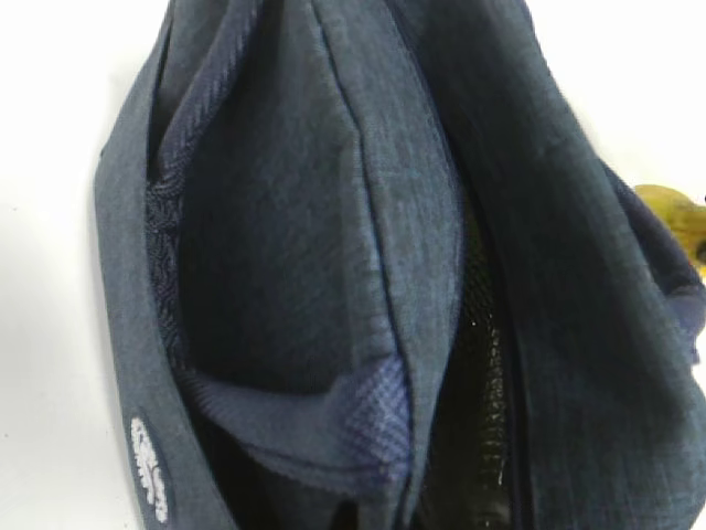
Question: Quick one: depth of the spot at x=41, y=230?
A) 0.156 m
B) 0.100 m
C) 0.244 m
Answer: C

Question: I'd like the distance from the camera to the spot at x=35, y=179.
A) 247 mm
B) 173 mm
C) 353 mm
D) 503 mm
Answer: A

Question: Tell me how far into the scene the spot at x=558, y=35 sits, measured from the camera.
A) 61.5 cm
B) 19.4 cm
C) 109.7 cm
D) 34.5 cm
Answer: D

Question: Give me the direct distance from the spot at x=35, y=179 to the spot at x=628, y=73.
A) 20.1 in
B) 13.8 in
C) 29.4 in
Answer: B

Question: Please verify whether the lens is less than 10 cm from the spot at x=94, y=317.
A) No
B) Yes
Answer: A

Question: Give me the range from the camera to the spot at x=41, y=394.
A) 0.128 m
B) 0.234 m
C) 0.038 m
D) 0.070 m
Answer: B

